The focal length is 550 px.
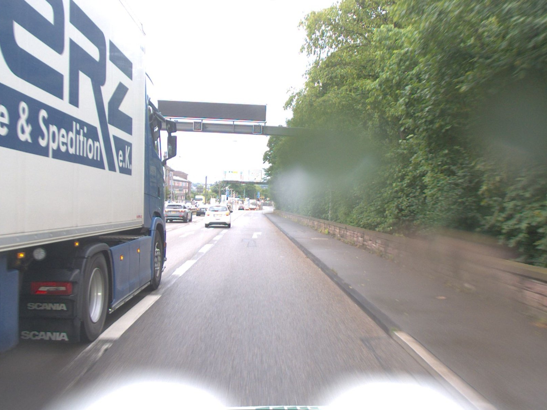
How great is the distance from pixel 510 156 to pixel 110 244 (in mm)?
6941

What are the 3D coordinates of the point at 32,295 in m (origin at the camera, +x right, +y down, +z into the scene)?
(-2.04, 0.73, 4.65)

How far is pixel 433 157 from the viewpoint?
514 inches

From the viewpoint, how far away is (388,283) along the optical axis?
420 inches

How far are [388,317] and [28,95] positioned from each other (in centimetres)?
505

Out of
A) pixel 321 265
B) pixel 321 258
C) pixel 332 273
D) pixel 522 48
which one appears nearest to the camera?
pixel 522 48

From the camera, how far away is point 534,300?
7.32 meters

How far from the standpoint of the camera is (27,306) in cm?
483

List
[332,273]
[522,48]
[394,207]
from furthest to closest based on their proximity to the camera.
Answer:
1. [394,207]
2. [332,273]
3. [522,48]

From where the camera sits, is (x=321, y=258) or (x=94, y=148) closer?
(x=94, y=148)

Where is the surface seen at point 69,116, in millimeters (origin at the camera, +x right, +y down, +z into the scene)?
(-1867, -773, 5030)

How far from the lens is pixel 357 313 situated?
8.04 metres

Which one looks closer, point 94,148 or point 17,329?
point 17,329

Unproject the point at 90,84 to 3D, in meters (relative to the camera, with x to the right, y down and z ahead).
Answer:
(-1.89, -1.18, 5.68)

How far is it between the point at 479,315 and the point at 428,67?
15.9ft

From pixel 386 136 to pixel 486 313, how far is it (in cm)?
1609

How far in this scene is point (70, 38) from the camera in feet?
16.5

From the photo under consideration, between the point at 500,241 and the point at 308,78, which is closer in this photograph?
the point at 500,241

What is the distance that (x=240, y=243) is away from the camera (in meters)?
22.1

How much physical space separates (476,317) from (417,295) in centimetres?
172

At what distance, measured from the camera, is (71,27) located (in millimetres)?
5132

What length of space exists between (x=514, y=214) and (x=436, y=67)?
300 cm

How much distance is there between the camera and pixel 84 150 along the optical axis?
5514 millimetres
